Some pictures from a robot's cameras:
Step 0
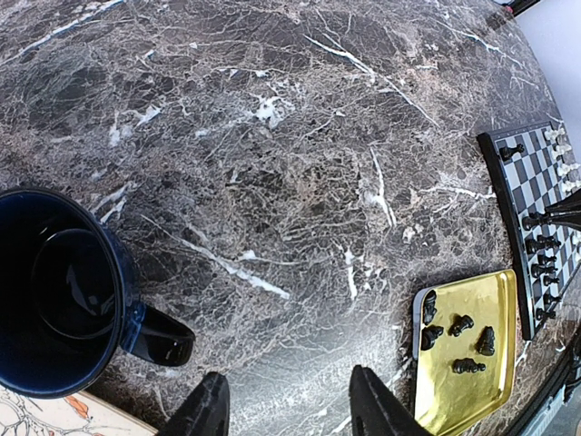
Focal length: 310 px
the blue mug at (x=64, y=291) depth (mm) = 164
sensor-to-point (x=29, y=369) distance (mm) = 100
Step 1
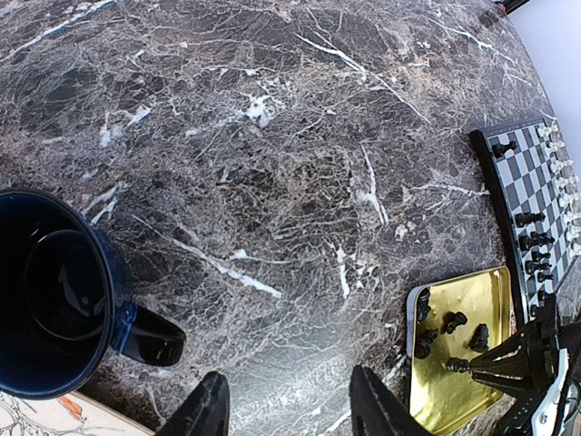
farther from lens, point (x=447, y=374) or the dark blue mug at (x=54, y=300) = point (x=447, y=374)
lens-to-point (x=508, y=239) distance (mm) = 315
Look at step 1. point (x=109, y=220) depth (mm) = 185
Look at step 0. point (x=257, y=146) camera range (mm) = 226
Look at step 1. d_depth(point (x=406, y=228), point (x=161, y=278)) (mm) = 75
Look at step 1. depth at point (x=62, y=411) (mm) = 141
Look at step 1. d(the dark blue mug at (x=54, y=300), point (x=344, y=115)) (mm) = 267
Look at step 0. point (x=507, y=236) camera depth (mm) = 320
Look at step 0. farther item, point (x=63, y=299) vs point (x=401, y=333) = point (x=401, y=333)
